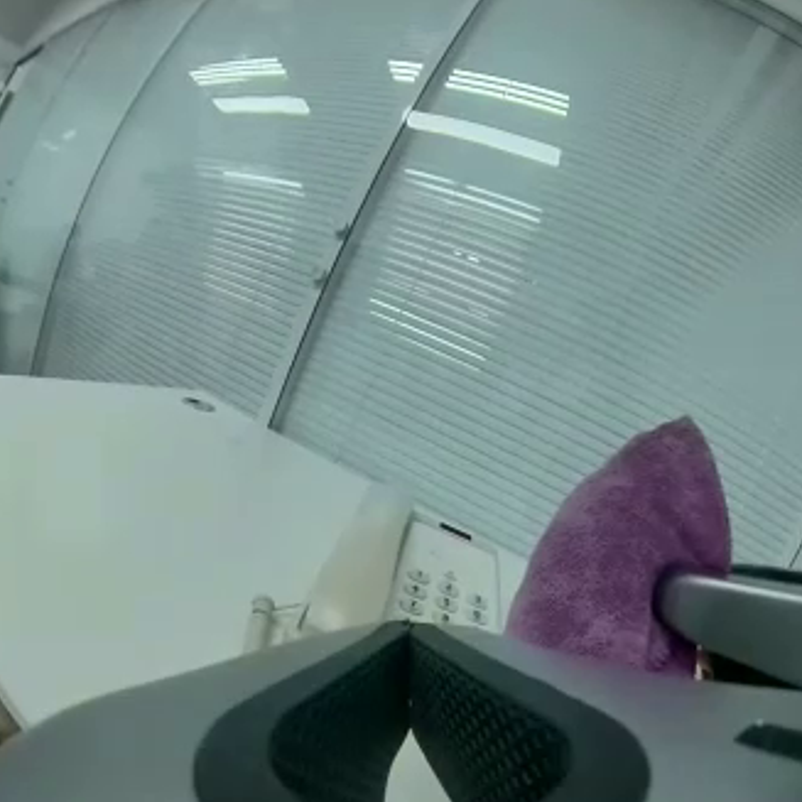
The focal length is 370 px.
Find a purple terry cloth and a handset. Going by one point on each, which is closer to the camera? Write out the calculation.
Purple terry cloth: at (646, 516), depth ≈ 12.3 cm
Handset: at (351, 584), depth ≈ 24.9 cm
Depths: 12.3 < 24.9
Closer to the camera: purple terry cloth
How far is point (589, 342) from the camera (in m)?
0.602
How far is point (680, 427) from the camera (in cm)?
13.6
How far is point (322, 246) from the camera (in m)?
0.694
